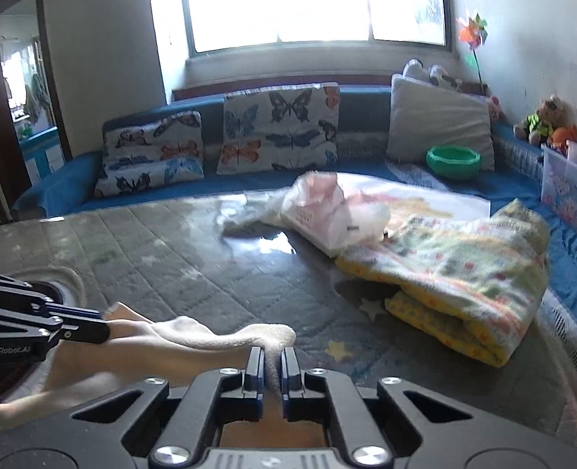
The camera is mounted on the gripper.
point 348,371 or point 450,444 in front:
Point 450,444
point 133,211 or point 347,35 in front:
Point 133,211
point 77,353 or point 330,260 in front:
Point 77,353
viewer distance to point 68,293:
34.7 centimetres
